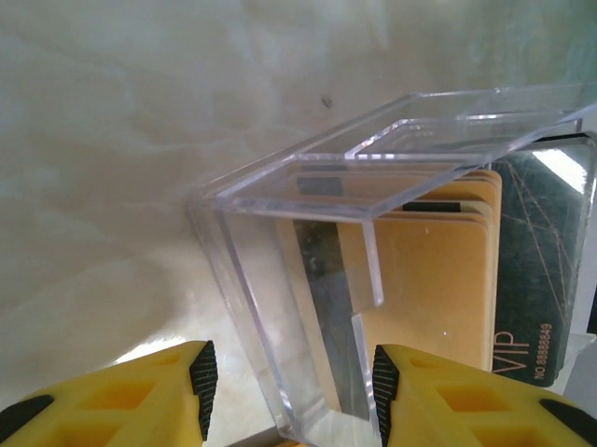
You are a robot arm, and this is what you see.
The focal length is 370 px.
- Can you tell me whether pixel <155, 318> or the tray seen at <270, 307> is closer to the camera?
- pixel <155, 318>
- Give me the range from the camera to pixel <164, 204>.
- 0.092 m
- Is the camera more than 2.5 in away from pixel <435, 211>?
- yes
